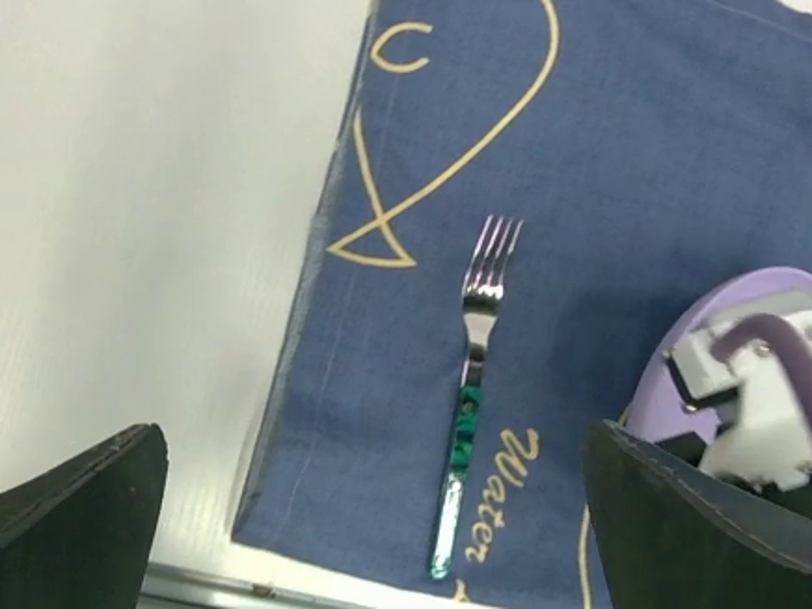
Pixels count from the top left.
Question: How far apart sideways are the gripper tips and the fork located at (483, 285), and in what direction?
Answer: Probably 2.5 in right.

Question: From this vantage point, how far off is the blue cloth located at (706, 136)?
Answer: I'd say 17.8 in.

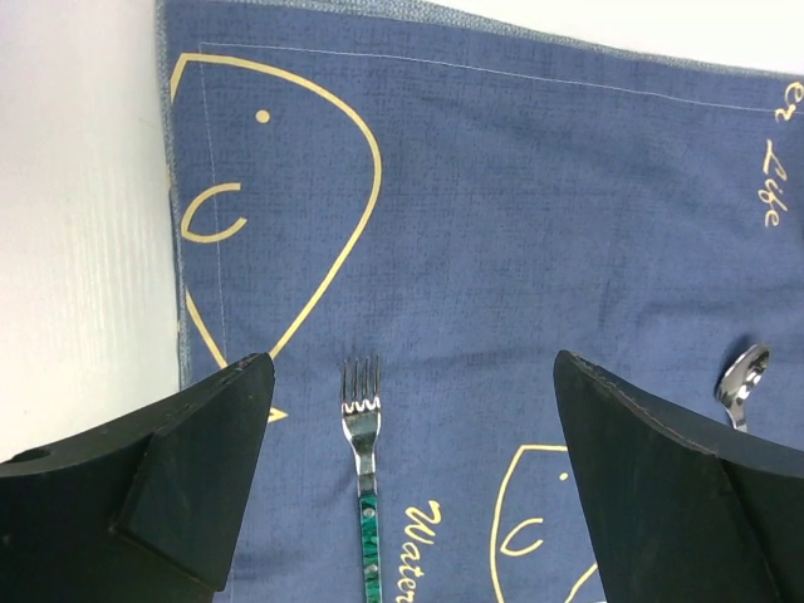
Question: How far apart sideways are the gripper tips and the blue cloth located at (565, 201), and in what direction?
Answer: Probably 3.8 in right.

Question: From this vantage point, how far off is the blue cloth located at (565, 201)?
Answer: I'd say 12.2 in.

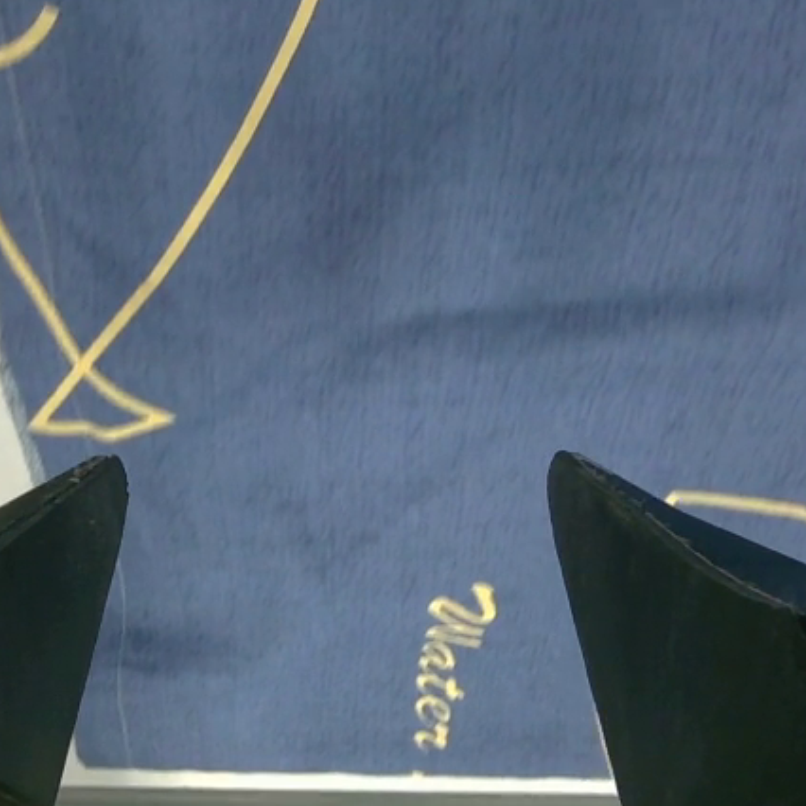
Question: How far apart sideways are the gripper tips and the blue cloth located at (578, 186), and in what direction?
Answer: Probably 2.6 in right.

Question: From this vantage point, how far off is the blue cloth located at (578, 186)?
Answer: I'd say 8.0 in.

